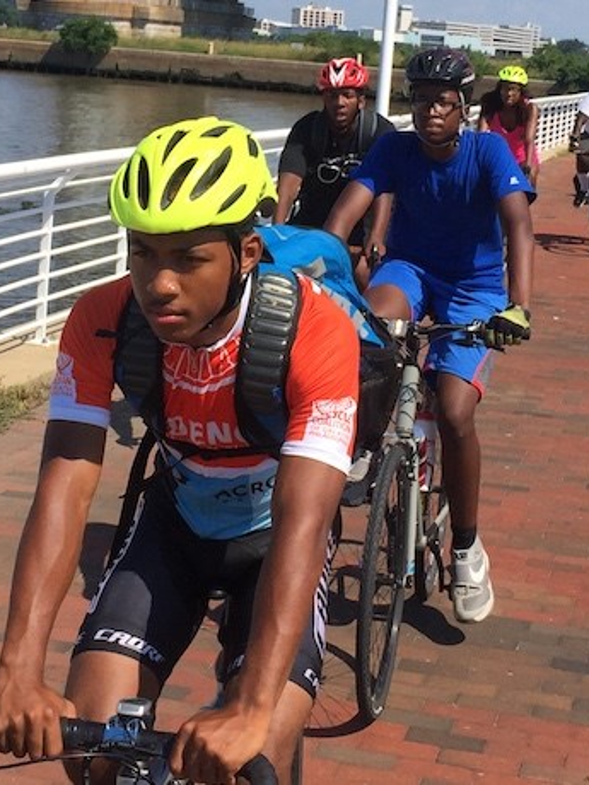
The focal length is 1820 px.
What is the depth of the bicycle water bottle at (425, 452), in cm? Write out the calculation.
Edges: (423, 404), (431, 485)
Real size: about 27.5 cm
Size in the image = sqrt((431 - 423)^2 + (485 - 404)^2) = 81 px
Depth = focal length * real size / size in the image = 1820 * 27.5 / 81 = 617.9 cm
